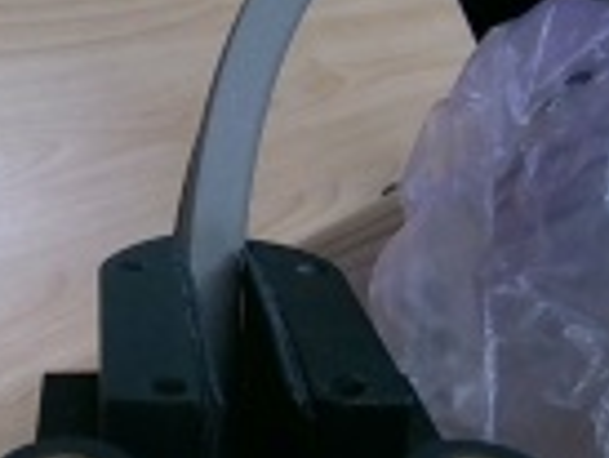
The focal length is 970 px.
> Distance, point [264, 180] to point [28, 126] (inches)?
5.9
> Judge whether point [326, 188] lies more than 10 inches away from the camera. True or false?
true
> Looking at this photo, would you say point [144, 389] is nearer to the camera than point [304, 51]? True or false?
true
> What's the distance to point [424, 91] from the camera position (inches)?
27.1
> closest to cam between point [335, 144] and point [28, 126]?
point [28, 126]
